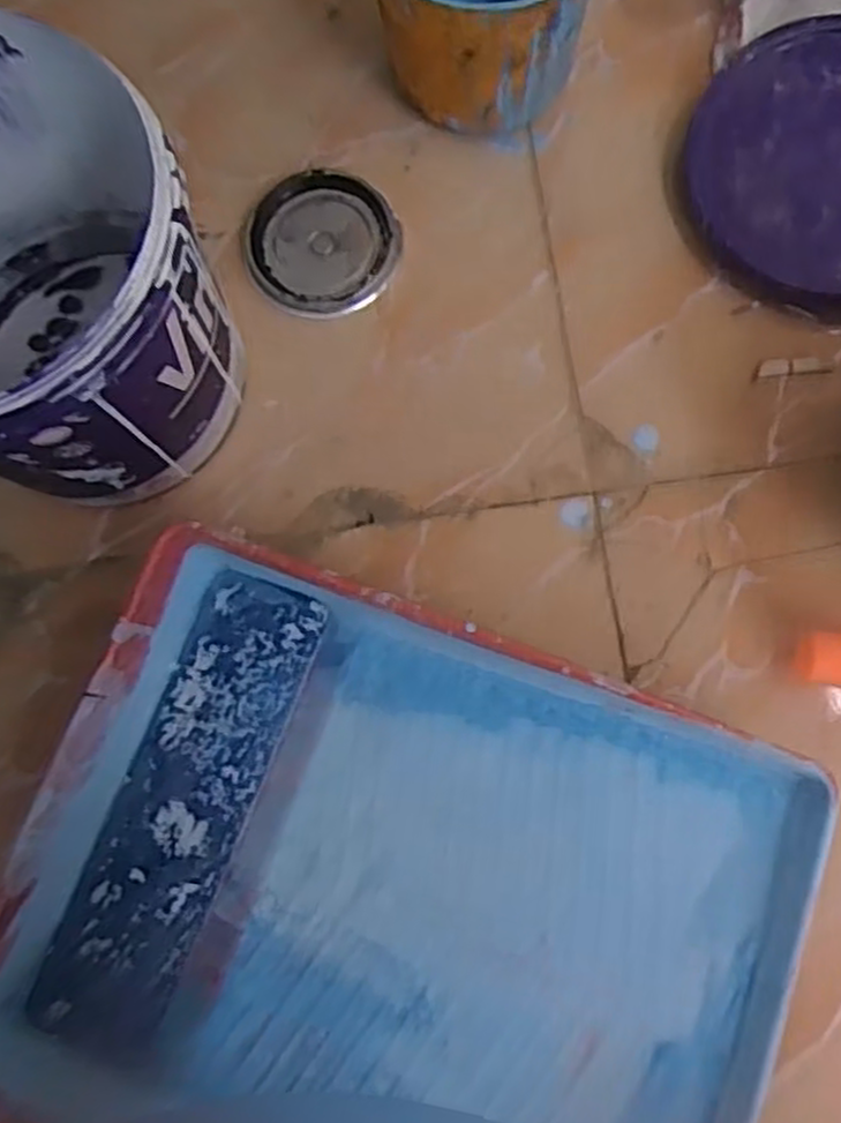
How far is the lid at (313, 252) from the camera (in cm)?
56.1
